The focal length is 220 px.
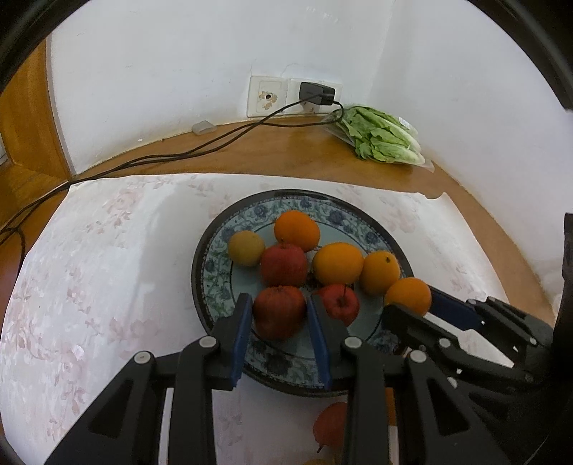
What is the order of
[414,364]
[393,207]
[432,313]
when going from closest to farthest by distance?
1. [414,364]
2. [432,313]
3. [393,207]

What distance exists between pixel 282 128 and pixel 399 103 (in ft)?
1.28

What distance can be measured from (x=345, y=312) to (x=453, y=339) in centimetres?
6.7

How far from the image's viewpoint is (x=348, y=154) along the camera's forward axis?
0.34 metres

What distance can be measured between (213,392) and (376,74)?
753mm

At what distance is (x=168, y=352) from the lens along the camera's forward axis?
0.377 ft

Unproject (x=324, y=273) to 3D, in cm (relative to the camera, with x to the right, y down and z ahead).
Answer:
(3.2, 2.0, 14.6)

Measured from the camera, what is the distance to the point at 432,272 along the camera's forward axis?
0.19 meters

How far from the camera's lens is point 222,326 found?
9.0 cm

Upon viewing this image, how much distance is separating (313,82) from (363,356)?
19.33 inches

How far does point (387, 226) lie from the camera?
0.23m

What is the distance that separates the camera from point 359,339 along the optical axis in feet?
0.26

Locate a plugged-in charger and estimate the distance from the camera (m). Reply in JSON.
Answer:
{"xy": [317, 94], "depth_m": 0.348}

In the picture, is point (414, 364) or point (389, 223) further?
point (389, 223)

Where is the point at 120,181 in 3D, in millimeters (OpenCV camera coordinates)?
(-195, -78, 216)

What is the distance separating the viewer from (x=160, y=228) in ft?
0.59

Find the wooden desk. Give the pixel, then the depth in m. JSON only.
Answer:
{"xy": [287, 154], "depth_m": 0.303}

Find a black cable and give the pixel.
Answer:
(201, 152)

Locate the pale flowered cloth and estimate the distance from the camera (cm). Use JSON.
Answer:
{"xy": [107, 272], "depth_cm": 13.9}

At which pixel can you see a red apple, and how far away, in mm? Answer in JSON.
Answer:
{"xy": [280, 312], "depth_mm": 113}

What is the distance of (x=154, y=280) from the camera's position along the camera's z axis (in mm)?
145

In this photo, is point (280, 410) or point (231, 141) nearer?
point (280, 410)

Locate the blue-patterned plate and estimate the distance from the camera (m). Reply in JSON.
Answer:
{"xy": [211, 272], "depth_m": 0.145}
